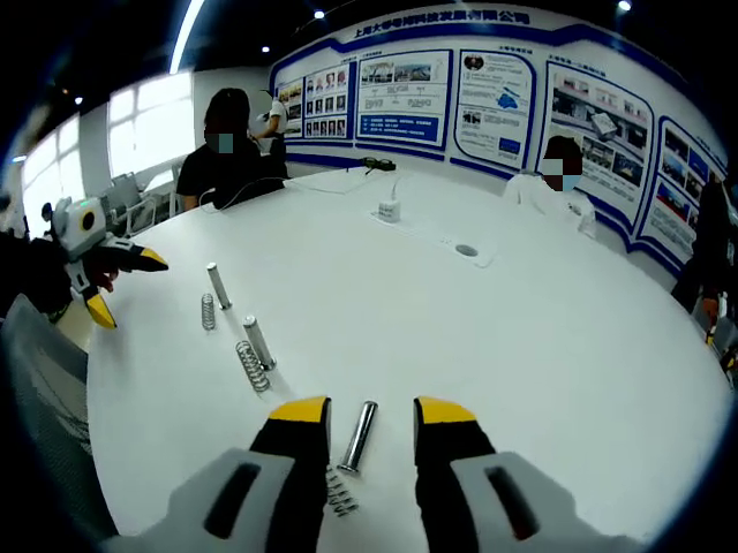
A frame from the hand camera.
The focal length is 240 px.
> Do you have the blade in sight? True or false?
false
> Find a pin and give the pixel. Don't guess: give 'null' if it isn't shown.
x=359, y=436
